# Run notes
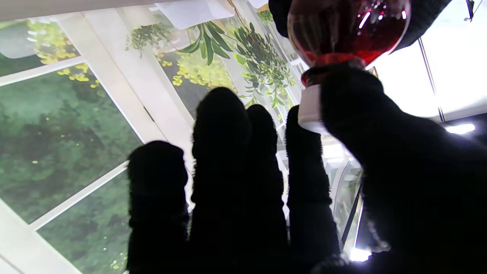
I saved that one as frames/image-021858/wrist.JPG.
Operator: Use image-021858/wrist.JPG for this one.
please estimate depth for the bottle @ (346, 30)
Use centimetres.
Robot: The bottle @ (346, 30) lies at roughly 9.0 cm from the camera.
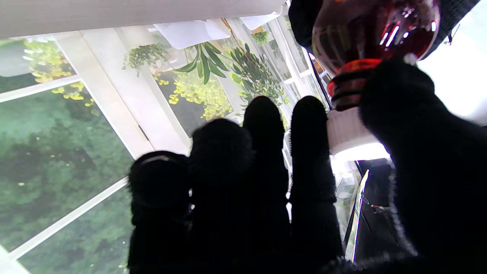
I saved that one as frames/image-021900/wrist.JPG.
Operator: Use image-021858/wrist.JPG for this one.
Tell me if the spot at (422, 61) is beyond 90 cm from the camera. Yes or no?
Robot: Yes.
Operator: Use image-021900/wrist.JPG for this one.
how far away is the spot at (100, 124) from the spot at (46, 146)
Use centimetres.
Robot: A straight line from the spot at (46, 146) to the spot at (100, 124) would be 8.6 cm long.
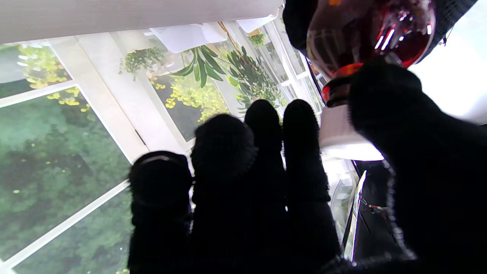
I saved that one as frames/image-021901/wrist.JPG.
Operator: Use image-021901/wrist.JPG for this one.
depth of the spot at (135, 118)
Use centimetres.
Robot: Measured from the camera, the spot at (135, 118) is 44.5 cm away.
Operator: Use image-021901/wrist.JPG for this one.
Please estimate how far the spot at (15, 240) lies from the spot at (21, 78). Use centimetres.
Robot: The actual distance between the spot at (15, 240) and the spot at (21, 78) is close to 24.5 cm.
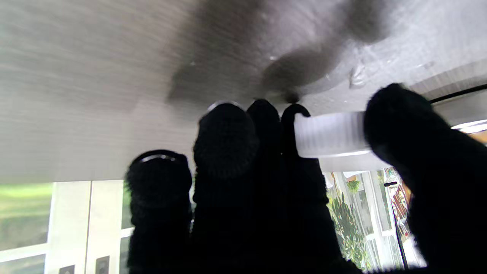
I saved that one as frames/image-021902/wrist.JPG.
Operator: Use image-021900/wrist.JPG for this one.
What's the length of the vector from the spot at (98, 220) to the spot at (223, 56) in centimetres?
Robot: A string stretched from the spot at (98, 220) to the spot at (223, 56) would measure 54.3 cm.
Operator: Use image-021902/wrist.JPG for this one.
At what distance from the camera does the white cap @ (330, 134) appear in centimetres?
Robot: Judging by eye, the white cap @ (330, 134) is 8.6 cm from the camera.
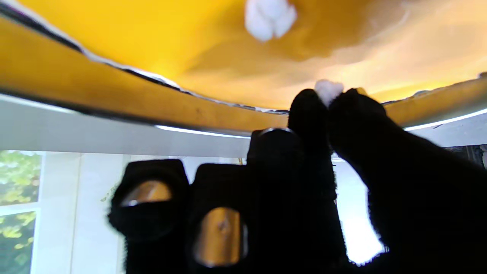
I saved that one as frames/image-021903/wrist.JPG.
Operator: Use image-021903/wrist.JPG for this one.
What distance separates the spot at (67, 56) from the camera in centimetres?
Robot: The range from the camera to the spot at (67, 56) is 6.1 cm.
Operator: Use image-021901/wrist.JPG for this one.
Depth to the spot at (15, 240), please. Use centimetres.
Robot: The spot at (15, 240) has a depth from the camera of 28.8 cm.
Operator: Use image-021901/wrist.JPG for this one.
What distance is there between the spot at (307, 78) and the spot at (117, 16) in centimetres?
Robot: Going straight from the spot at (307, 78) to the spot at (117, 16) covers 101.1 cm.
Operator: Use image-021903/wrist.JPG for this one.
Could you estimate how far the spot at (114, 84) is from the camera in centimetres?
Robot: The camera's distance to the spot at (114, 84) comes out to 7.4 cm.
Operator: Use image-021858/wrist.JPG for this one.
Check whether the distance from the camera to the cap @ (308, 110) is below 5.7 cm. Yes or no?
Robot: No.
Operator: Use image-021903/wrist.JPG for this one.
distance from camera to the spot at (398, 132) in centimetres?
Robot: The camera is separated from the spot at (398, 132) by 6.4 cm.
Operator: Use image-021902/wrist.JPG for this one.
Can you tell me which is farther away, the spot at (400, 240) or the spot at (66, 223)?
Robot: Of the pair the spot at (400, 240) and the spot at (66, 223), the one farther out is the spot at (400, 240).
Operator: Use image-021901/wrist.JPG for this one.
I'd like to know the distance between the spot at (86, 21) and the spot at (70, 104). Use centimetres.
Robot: A straight line from the spot at (86, 21) to the spot at (70, 104) would be 15.0 cm long.
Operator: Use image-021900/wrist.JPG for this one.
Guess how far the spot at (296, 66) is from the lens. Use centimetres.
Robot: The distance from the camera to the spot at (296, 66) is 113.8 cm.
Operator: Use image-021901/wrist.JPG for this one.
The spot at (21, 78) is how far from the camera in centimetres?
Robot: The depth of the spot at (21, 78) is 32.7 cm.
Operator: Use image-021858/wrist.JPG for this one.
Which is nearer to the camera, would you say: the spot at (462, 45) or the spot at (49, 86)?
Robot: Of the spot at (462, 45) and the spot at (49, 86), the lower depth value goes to the spot at (49, 86).
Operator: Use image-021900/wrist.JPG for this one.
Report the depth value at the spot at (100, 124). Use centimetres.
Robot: In camera coordinates, the spot at (100, 124) has a depth of 39.4 cm.
